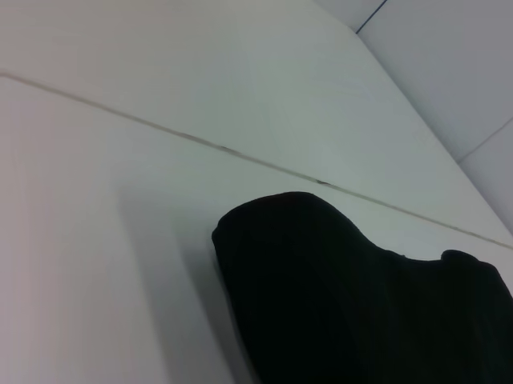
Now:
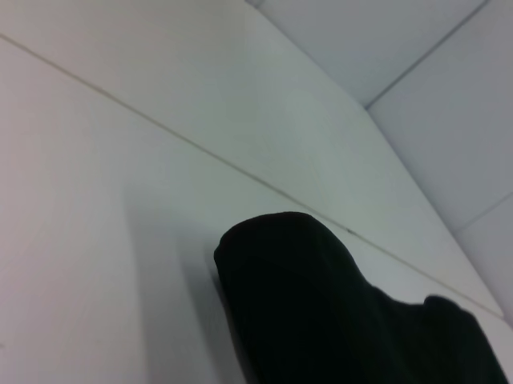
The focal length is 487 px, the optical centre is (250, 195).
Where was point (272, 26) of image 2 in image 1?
out of view
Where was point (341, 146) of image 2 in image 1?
[319, 79]
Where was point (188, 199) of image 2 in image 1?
[66, 181]
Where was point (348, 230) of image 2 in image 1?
[319, 180]
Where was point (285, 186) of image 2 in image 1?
[233, 139]
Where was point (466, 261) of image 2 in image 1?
[474, 190]
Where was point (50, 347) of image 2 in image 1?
out of view
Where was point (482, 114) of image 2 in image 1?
[484, 22]
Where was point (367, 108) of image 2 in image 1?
[358, 32]
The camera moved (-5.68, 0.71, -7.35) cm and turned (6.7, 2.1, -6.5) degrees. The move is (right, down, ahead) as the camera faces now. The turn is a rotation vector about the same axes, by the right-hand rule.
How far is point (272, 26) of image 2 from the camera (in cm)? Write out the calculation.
Same point in image 1: out of view, so can't triangulate
Estimated depth ≈ 96.0 cm
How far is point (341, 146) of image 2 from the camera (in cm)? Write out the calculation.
Same point in image 1: (319, 79)
Lens distortion: small
Without the rotation = (319, 79) rotated by (-6.7, -2.1, 6.5) degrees = (309, 145)
Parallax in x = 309 − 341 = -32 px
Pixels from centre = 309 − 250 = 59 px
Depth = (focal length × move right − pixels from centre × move ahead) ÷ parallax = (487 × (-5.68) − 59 × (-7.35)) ÷ (-32) = (-2766.16 − (-433.65)) ÷ (-32) = -2332.51 ÷ (-32) = 72.9 cm
